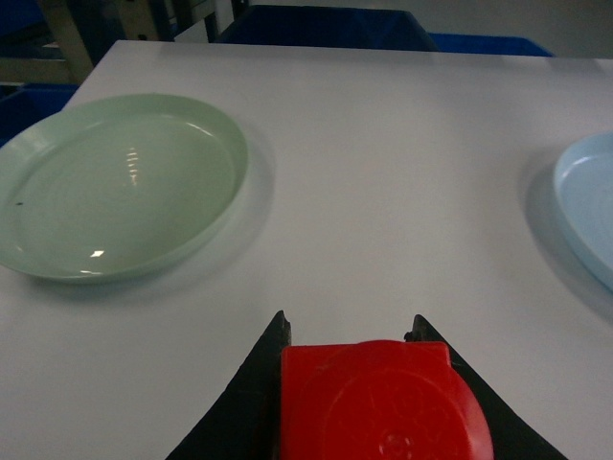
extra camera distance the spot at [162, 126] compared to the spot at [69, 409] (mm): 127
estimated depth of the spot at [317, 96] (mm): 364
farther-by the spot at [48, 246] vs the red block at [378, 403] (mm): 183
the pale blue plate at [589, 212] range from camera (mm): 272
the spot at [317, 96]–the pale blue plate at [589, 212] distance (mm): 245
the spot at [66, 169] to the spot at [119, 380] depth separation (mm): 87
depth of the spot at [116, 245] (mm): 244
